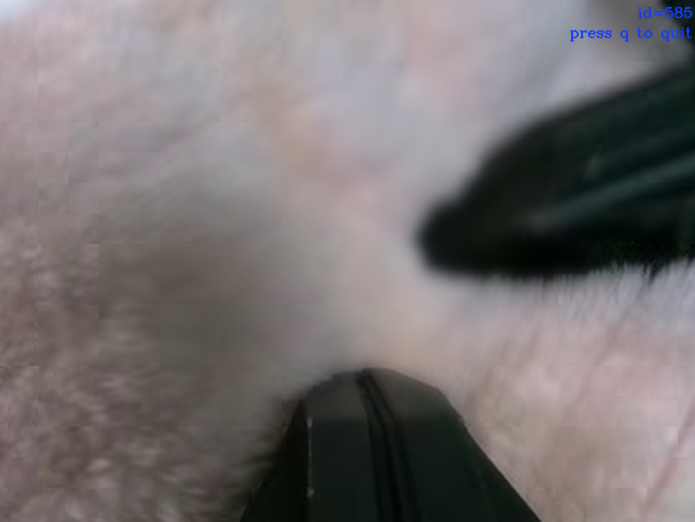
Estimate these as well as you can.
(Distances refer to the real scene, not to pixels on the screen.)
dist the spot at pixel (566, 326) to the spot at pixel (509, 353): 12 millimeters.
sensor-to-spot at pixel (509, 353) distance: 114 millimeters.
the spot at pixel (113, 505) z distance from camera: 72 millimeters.
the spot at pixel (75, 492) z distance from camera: 71 millimeters.
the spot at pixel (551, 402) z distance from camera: 109 millimeters.
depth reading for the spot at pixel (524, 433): 104 millimeters.
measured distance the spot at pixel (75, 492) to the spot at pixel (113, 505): 4 millimeters.
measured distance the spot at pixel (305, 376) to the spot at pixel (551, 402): 39 millimeters.
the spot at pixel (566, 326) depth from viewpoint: 120 millimeters.
